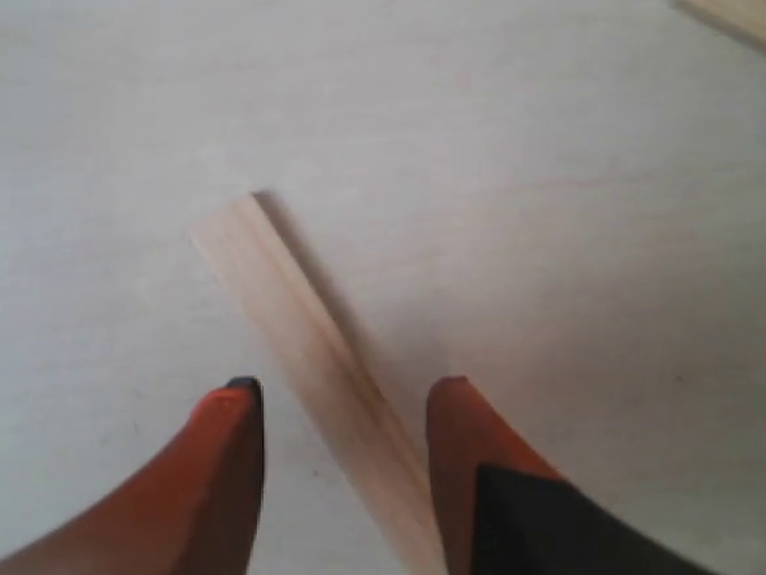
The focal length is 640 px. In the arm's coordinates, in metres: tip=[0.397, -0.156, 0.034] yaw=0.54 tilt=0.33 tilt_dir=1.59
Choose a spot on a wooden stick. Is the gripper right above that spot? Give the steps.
Wooden stick: at (245, 251)
Going straight down, the gripper lands at: (324, 369)
Offset right in the image ≈ -0.019 m
Offset up in the image ≈ 0.029 m
Image right, in the arm's axes = (cos(yaw), sin(yaw)) = (cos(0.54), sin(0.54)) = (0.858, 0.514)
Image up, in the arm's axes = (-sin(yaw), cos(yaw)) = (-0.514, 0.858)
Move = offset right × image right + offset up × image up = -0.019 × (0.858, 0.514) + 0.029 × (-0.514, 0.858) = (-0.031, 0.015) m
Goal = tip + move = (0.397, -0.156) + (-0.031, 0.015) = (0.366, -0.141) m
Distance to move = √((-0.031)² + 0.015²) = 0.034 m
Lined up (within 0.02 m)? 0.034 ≥ 0.02, so no
